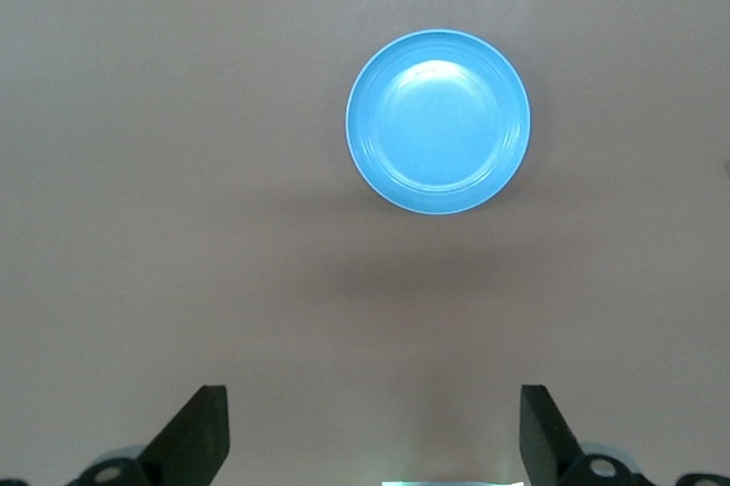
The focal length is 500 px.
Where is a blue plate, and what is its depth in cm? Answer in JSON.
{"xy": [438, 122], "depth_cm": 54.9}
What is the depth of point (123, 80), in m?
0.558
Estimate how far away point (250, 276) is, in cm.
61.1
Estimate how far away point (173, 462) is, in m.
0.116
